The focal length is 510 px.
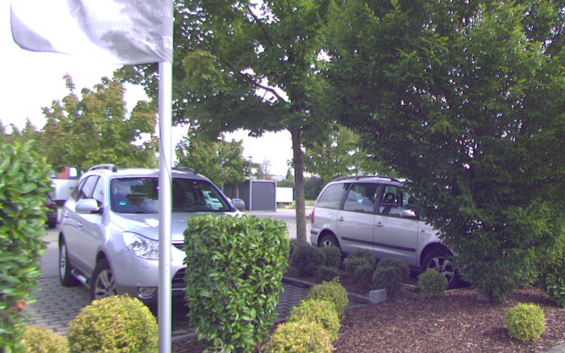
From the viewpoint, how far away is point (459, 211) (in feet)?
16.9

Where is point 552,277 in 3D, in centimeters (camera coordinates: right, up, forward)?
(323, -115, 576)

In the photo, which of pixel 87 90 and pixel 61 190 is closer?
pixel 61 190

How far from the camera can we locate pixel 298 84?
28.5 ft

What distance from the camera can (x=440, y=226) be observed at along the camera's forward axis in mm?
5784

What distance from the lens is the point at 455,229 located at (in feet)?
18.7

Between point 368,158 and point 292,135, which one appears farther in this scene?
point 292,135

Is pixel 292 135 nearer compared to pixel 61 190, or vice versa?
pixel 61 190

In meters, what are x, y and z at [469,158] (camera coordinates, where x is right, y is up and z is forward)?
(1.86, 0.18, 4.96)

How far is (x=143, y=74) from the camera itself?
8559mm

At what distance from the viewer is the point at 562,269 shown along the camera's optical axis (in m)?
5.73

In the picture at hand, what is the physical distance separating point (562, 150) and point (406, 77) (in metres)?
1.61

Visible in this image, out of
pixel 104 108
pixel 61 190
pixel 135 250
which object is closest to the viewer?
pixel 61 190

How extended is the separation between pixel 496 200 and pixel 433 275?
1634 millimetres

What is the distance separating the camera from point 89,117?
17861 millimetres

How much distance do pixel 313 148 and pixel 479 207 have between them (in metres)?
3.63

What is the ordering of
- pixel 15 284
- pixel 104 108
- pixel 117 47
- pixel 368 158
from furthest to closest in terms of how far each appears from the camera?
pixel 104 108, pixel 15 284, pixel 368 158, pixel 117 47

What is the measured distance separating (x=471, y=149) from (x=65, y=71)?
22.5m

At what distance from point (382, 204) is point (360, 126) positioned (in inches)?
140

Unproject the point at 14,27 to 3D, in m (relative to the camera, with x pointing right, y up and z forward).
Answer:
(-1.83, 0.98, 3.84)

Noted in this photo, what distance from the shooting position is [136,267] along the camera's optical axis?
5.23m

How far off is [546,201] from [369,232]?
14.3 ft

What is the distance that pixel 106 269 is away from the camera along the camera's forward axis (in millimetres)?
5787
